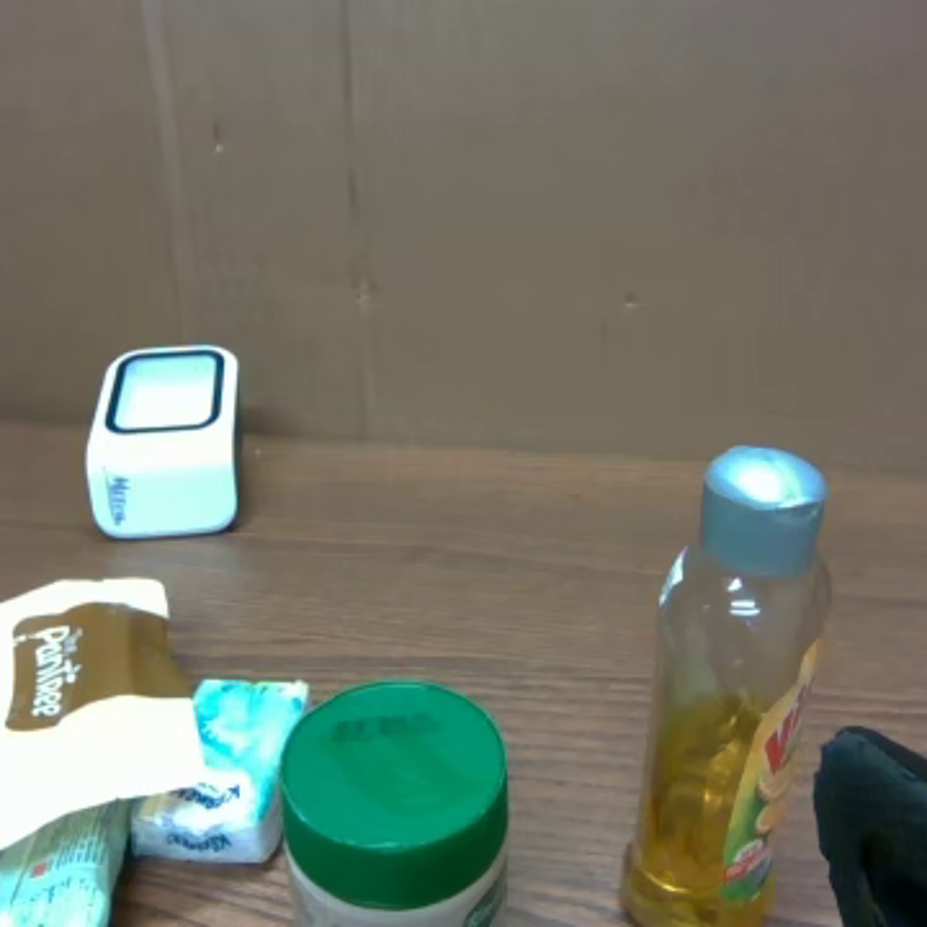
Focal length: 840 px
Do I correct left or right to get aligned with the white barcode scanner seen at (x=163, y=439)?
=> left
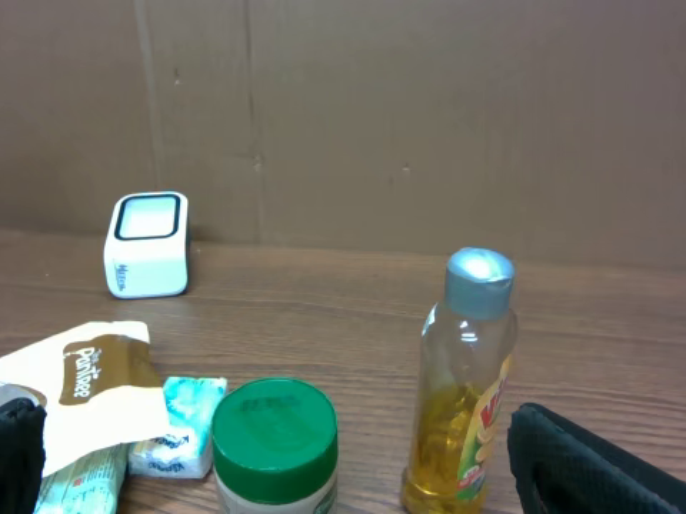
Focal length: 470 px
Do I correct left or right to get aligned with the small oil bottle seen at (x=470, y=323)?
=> right
